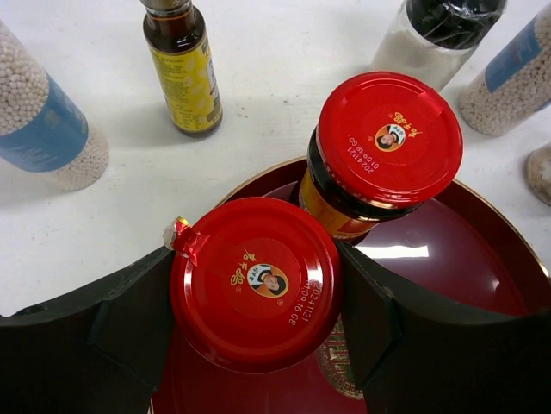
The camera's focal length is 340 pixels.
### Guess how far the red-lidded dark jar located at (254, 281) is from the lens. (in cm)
Around 12.6 cm

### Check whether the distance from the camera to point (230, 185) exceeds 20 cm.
Yes

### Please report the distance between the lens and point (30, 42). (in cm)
Around 30.7 cm

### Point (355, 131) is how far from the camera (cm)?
Around 14.8 cm

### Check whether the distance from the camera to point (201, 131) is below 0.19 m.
No

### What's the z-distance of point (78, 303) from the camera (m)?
Around 0.077 m

